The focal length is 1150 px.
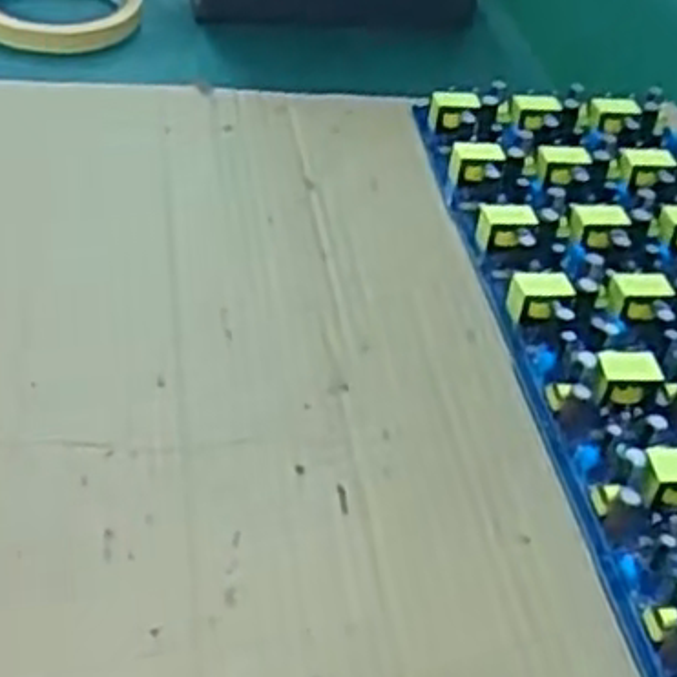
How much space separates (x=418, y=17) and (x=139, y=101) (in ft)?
0.61

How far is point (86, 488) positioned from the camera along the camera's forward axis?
378 millimetres

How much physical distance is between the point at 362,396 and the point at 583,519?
89 millimetres

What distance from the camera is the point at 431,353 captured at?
0.44 m

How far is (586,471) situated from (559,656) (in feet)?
0.24

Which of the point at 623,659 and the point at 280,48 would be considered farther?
the point at 280,48

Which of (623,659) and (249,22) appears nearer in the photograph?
(623,659)

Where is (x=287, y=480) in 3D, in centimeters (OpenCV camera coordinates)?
(-1.7, 4.8, 38.8)

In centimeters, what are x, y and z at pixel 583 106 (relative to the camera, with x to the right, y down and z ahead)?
(12.0, -11.4, 56.9)

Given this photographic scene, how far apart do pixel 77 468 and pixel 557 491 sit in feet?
0.53

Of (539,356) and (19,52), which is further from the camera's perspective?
(19,52)

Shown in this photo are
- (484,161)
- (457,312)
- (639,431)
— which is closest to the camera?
(639,431)

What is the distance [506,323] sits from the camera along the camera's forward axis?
464 mm

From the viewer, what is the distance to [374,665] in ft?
1.12

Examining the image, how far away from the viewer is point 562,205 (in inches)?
20.03

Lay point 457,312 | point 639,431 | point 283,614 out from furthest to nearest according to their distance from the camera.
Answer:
1. point 457,312
2. point 639,431
3. point 283,614

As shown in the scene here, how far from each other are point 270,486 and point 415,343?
95 millimetres

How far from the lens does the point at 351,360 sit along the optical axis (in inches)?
17.22

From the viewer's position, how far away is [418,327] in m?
0.46

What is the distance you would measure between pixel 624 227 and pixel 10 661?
12.24 inches

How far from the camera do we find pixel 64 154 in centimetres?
53.2

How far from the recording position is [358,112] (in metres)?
0.57

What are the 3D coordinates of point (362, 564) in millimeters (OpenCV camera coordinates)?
(7, 72, 369)
